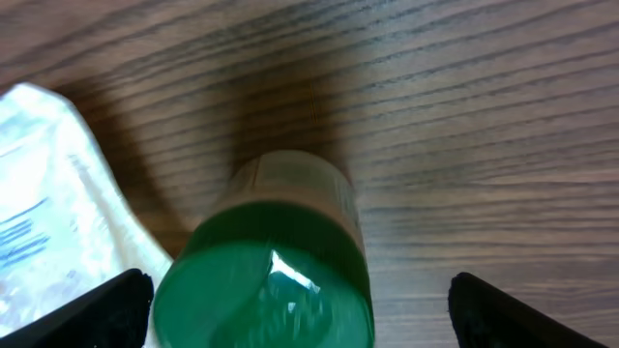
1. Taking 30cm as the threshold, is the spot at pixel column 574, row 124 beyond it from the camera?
no
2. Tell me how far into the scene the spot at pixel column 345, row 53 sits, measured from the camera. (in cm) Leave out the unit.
14.0
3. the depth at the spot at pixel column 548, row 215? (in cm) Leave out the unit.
16.2
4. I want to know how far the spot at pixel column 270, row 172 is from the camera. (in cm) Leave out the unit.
12.7
